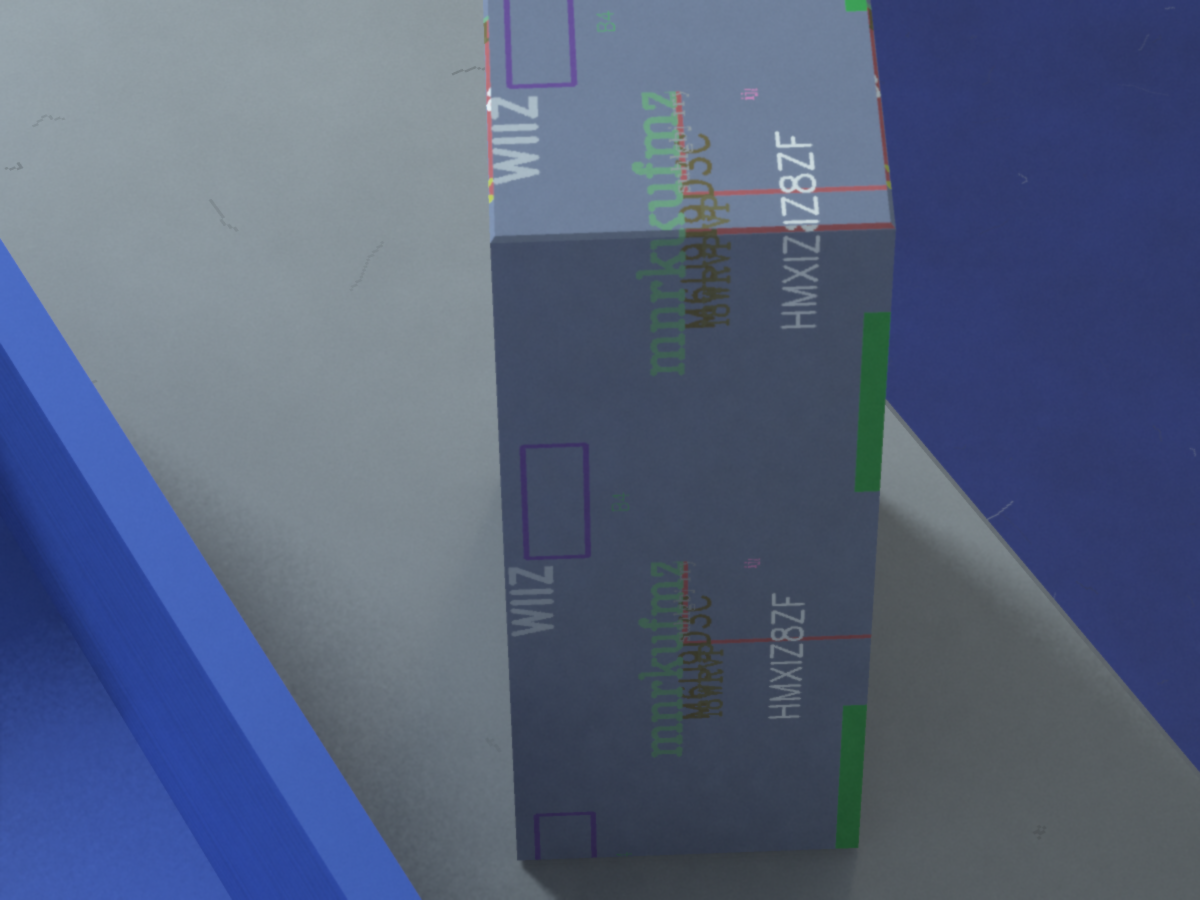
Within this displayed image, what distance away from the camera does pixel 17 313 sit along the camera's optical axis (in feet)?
2.638

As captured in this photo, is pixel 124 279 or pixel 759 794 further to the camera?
pixel 124 279

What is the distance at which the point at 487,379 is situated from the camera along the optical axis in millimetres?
892

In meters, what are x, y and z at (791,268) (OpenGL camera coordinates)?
(0.030, 0.029, -0.692)

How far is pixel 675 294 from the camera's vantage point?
69.5 cm

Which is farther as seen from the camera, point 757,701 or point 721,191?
point 757,701

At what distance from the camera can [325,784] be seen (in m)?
0.735

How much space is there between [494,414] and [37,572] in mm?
99

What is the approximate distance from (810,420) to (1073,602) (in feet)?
3.513

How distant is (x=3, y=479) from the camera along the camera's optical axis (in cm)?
84.8

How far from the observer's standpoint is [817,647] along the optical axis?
0.768m

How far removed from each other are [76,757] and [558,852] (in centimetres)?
9.4

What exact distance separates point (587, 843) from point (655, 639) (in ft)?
0.206

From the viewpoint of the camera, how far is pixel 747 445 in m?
0.725

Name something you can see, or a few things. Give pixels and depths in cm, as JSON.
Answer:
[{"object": "box", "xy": [688, 415], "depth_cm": 71.8}]

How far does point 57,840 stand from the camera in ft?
2.675

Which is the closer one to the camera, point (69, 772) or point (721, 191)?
point (721, 191)

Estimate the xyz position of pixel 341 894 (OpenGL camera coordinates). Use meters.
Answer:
(-0.043, -0.074, -0.722)
